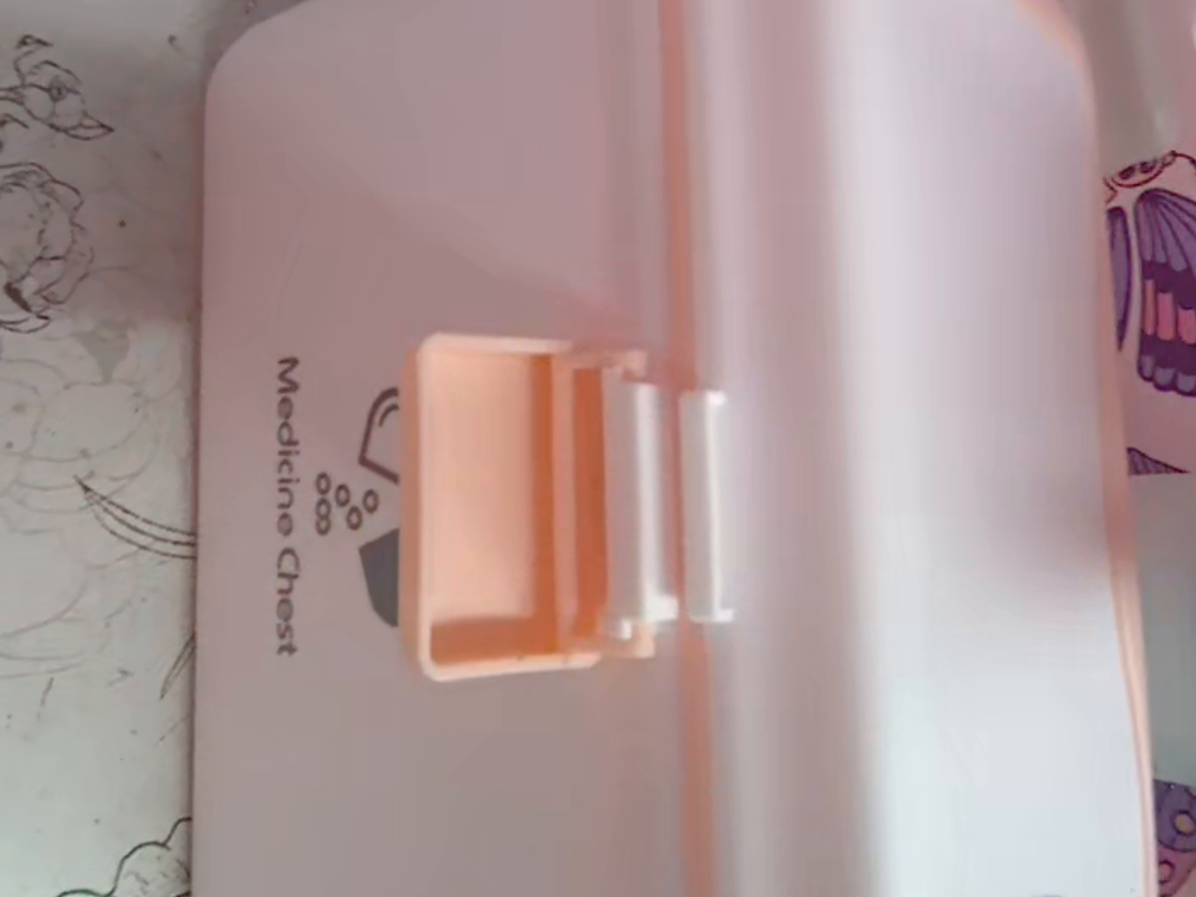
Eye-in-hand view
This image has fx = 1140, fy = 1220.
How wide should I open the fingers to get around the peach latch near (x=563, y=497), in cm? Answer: Approx. 4.5 cm
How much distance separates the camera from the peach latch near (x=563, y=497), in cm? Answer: Approx. 17.0 cm
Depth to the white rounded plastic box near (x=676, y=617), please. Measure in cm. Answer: Approx. 16.6 cm
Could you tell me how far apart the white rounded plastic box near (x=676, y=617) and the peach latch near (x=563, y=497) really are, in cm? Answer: Approx. 2.3 cm
